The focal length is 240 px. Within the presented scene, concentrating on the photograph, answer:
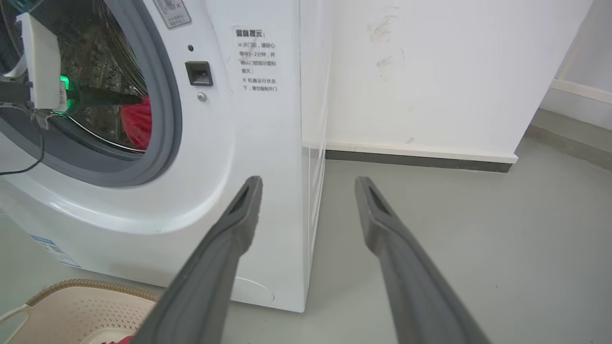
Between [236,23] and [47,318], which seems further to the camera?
[47,318]

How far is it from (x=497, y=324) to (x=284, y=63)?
2.108ft

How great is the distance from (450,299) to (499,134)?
96.3cm

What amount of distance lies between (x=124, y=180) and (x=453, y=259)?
0.72 m

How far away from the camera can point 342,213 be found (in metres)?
0.73

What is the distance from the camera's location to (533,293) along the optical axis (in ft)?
1.67

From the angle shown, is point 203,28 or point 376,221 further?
point 203,28

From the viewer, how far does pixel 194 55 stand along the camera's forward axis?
0.21m

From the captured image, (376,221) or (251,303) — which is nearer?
(376,221)

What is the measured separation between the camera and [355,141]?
899 mm

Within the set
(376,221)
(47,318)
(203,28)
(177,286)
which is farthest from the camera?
(47,318)

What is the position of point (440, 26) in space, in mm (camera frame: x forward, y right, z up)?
(638, 377, 399)

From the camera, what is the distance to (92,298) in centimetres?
40.4

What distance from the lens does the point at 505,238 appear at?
631 millimetres

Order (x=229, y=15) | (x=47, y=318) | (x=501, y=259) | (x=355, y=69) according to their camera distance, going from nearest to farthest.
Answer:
(x=229, y=15) → (x=47, y=318) → (x=501, y=259) → (x=355, y=69)

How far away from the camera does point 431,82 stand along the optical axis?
28.62 inches

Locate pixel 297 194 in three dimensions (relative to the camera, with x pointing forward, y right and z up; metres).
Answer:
(0.268, -0.008, -0.028)

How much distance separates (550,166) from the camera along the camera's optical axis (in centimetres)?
87.8

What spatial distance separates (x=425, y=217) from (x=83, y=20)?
1010 millimetres

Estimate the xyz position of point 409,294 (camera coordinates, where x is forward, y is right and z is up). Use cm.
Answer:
(6.2, 2.8, -3.4)

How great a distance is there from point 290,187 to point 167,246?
10.59 inches

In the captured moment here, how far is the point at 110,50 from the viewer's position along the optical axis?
56.3cm

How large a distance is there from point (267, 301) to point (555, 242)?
0.79 metres
